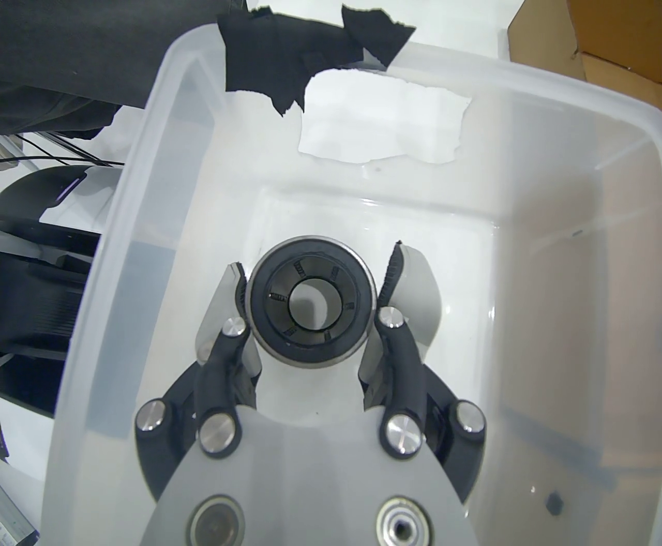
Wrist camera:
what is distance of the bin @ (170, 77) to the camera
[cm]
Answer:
8.3 cm.
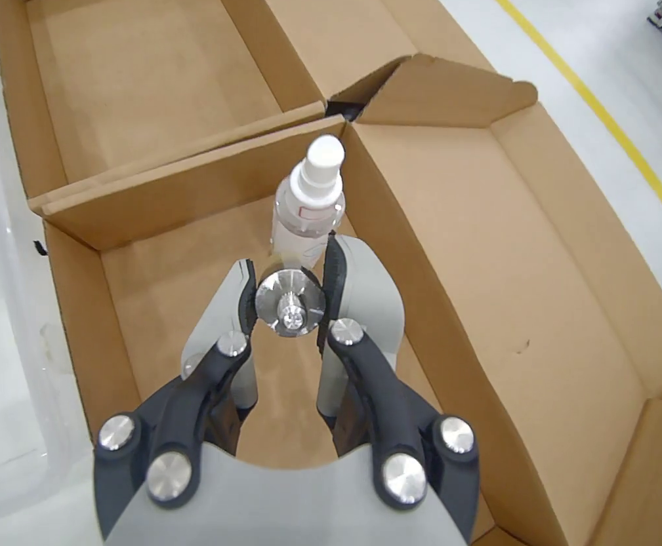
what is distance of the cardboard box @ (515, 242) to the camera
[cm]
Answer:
27.5 cm.
